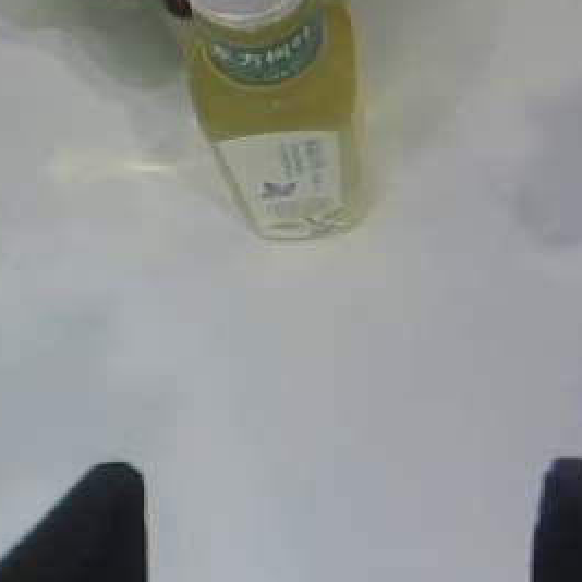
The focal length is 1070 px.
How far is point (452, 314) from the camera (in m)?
0.481
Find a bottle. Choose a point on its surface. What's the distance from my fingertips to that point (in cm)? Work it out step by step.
Where the fingertips would meet: pixel (337, 534), depth ≈ 12.0 cm
Bottle: pixel (269, 59), depth ≈ 34.2 cm
Ahead = object depth − fingertip depth = 34.2 − 12.0 = 22.2 cm
Right of the fingertips ≈ -1.8 cm
Down from the fingertips ≈ -9.3 cm
Straight-line distance = √(ahead² + right² + down²) = √(22.2² + (-1.8)² + (-9.3)²) = 24.1 cm
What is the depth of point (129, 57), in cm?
48.0
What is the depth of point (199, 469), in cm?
47.0
